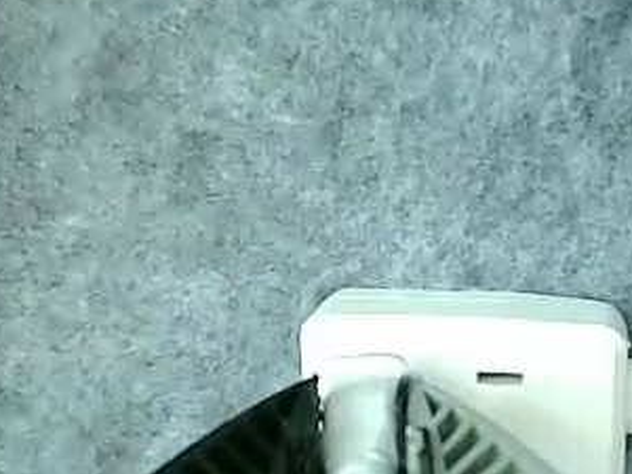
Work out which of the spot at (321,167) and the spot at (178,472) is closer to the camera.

spot at (178,472)

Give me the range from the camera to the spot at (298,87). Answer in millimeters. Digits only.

179

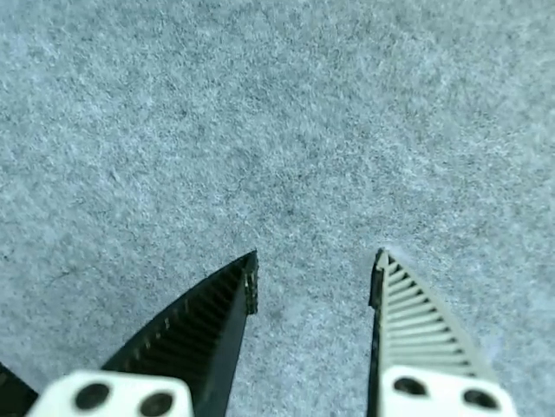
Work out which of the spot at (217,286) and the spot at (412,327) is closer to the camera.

spot at (412,327)

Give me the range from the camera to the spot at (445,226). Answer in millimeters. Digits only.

165

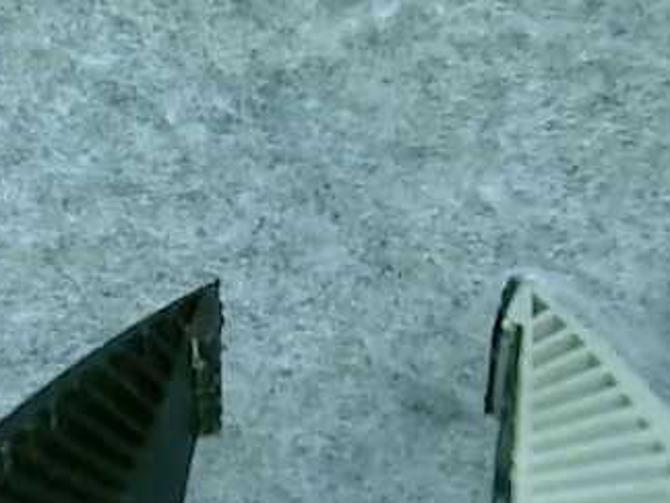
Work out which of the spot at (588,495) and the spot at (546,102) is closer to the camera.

spot at (588,495)

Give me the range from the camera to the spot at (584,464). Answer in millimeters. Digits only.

97

